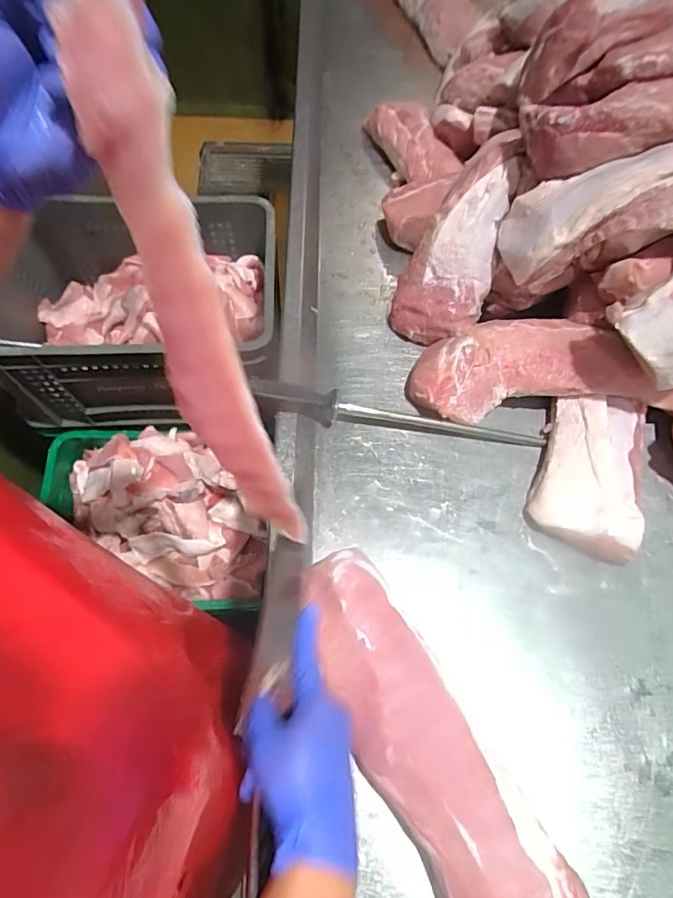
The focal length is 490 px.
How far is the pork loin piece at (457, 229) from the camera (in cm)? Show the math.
Opposite edges: (497, 134), (422, 346)
True size ≈ 32.1 cm
Size in the image = √((497 - 422)² + (346 - 134)²) = 225 px
Depth = focal length · true size / size in the image = 490 · 32.1 / 225 = 69.9 cm
